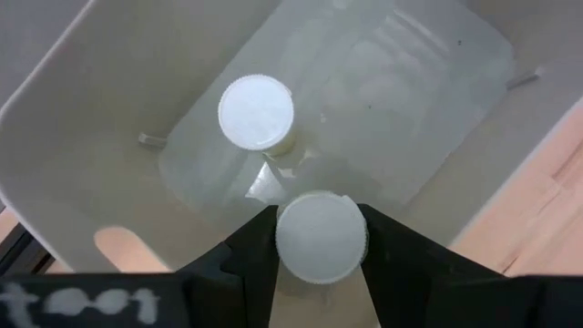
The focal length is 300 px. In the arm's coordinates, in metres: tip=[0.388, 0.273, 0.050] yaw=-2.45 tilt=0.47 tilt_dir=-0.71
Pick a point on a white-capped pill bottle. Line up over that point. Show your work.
White-capped pill bottle: pixel (322, 237)
Spot straight below the gripper: (321, 218)
Gap right in the image ≈ 0.000 m
Gap up in the image ≈ -0.005 m
Image right, in the arm's axes = (cos(yaw), sin(yaw)) = (cos(-2.45), sin(-2.45)) = (-0.770, -0.638)
Image up, in the arm's axes = (-sin(yaw), cos(yaw)) = (0.638, -0.770)
Move = gap right × image right + gap up × image up = 0.000 × (-0.770, -0.638) + (-0.005) × (0.638, -0.770) = (-0.003, 0.004) m
Goal = tip + move = (0.388, 0.273) + (-0.003, 0.004) = (0.385, 0.277) m
Length of the move = √((-0.003)² + 0.004²) = 0.005 m
Already lined up (within 0.02 m)? 0.005 < 0.02, so yes
